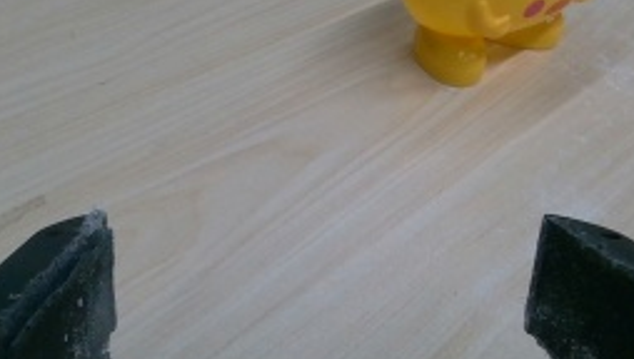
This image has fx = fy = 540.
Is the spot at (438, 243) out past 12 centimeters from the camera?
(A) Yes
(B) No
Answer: A
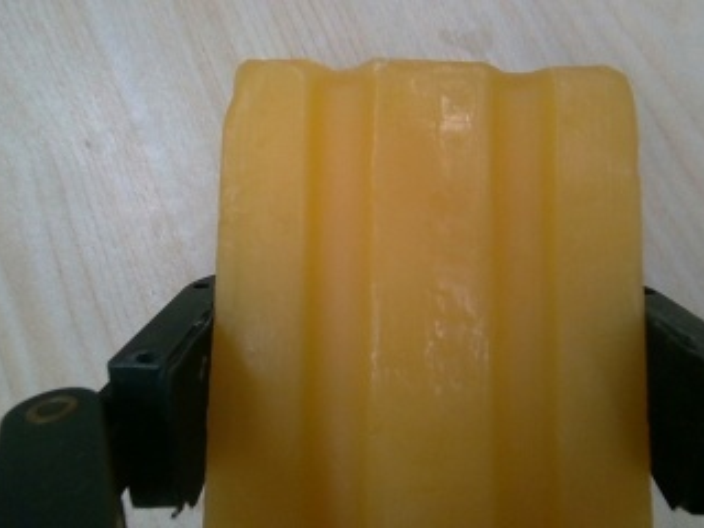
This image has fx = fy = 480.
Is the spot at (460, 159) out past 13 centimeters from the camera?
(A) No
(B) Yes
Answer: A
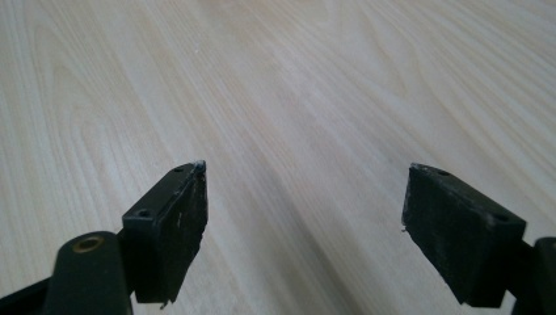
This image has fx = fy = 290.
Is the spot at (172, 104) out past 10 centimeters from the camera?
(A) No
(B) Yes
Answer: B
